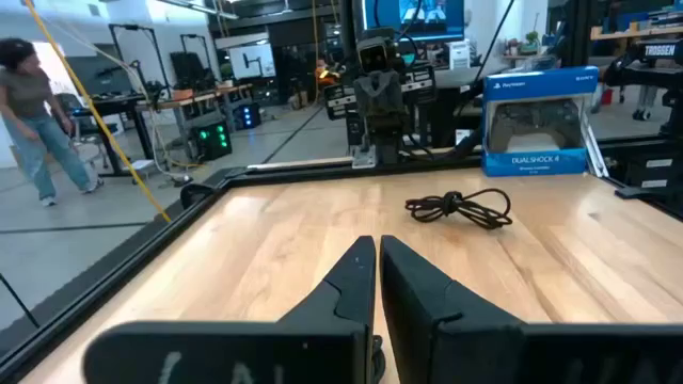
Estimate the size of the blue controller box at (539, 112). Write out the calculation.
True size ≈ 18.3 cm
Edge pixels: (539, 71), (541, 174)
Size in the image = √((541 - 539)² + (174 - 71)²) = 103 px
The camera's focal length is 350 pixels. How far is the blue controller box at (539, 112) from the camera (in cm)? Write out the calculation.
Depth = focal length · true size / size in the image = 350 · 18.3 / 103 = 62.2 cm
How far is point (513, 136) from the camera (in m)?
0.641
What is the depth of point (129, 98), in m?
3.893
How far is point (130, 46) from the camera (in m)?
4.571
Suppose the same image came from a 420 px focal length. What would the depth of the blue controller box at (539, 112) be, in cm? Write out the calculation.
Depth = focal length · true size / size in the image = 420 · 18.3 / 103 = 74.6 cm
